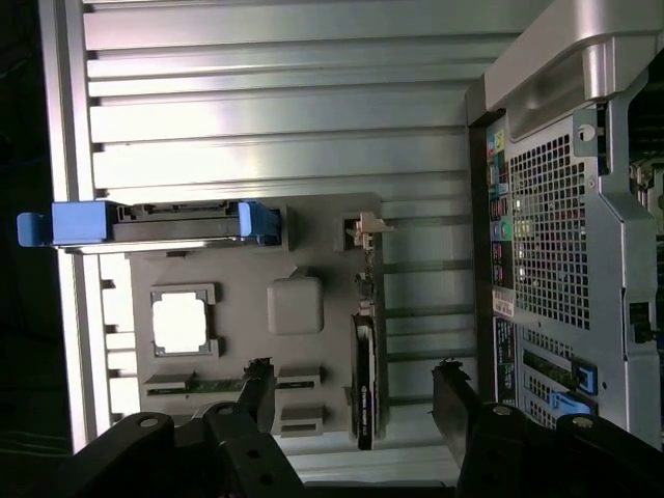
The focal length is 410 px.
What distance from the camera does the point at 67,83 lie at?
35.7cm

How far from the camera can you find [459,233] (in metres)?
0.359

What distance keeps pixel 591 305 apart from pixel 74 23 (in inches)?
17.83

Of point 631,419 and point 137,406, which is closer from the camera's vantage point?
point 631,419

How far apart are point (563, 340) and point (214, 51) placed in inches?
13.84

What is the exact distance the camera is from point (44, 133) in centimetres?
121.2

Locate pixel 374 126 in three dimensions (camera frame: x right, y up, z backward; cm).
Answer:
(3.8, 11.2, -35.6)

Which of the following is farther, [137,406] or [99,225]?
[137,406]

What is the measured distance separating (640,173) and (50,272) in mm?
1418

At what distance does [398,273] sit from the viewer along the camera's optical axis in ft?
1.185

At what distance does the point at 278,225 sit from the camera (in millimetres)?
309

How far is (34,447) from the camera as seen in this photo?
1.239 metres

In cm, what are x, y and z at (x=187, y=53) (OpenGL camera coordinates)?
(-12.6, 17.6, -35.4)

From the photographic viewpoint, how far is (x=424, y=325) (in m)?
0.363

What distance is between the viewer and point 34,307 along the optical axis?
1223 millimetres

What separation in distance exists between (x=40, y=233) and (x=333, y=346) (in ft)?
0.766

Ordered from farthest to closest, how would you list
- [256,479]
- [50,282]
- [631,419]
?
[50,282] → [631,419] → [256,479]

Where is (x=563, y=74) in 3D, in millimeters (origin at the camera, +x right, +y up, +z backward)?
(132, 102, -229)

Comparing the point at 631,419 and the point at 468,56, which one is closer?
the point at 631,419

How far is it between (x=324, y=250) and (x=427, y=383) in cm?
15.1

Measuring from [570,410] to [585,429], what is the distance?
172mm

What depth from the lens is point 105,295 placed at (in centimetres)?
36.0

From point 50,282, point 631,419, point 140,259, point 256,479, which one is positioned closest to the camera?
point 256,479
